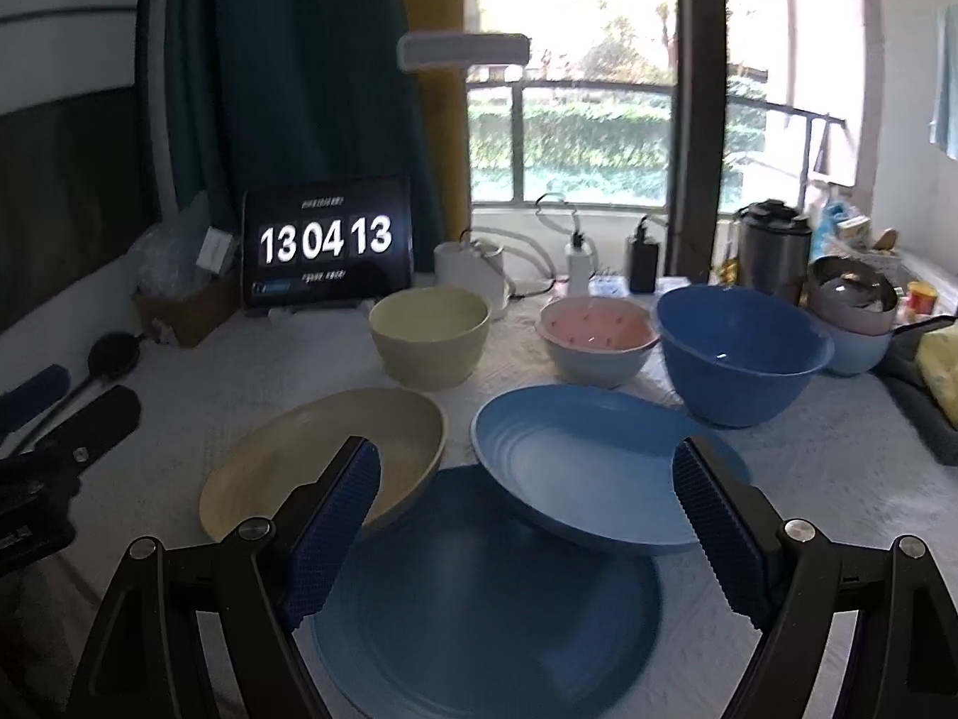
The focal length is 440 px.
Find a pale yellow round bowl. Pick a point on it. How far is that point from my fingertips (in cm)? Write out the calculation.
Where the fingertips would meet: pixel (529, 440), depth ~ 12.9 cm
Pale yellow round bowl: pixel (415, 353), depth ~ 36.3 cm
Forward = object depth - fingertip depth = 36.3 - 12.9 = 23.4 cm
Right of the fingertips ~ -9.5 cm
Down from the fingertips ~ -0.8 cm
Distance = sqrt(forward**2 + right**2 + down**2) = sqrt(23.4**2 + (-9.5)**2 + (-0.8)**2) = 25.3 cm
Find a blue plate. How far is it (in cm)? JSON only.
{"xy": [474, 632], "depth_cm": 19.4}
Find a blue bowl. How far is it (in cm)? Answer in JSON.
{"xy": [742, 353], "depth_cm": 40.1}
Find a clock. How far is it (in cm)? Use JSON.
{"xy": [337, 241], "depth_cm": 54.2}
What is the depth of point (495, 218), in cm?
208.5
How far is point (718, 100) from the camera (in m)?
0.554
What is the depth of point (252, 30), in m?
0.432
